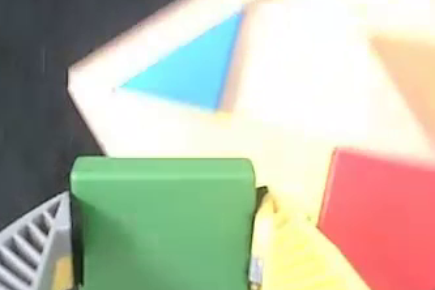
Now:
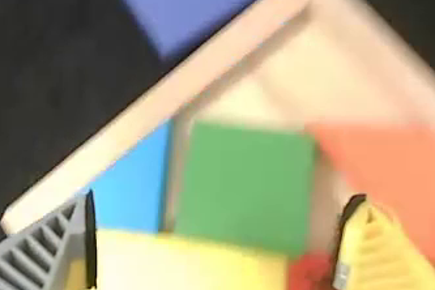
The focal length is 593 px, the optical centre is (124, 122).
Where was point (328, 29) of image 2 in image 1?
out of view
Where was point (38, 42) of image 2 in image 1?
out of view
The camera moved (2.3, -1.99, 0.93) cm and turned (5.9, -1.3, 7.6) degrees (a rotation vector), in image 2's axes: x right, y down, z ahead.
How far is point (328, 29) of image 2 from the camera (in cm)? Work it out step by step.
Same point in image 1: out of view, so can't triangulate
Estimated depth ≈ 17.5 cm
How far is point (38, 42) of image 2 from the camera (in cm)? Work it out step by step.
Same point in image 1: out of view, so can't triangulate
Estimated depth ≈ 19.3 cm
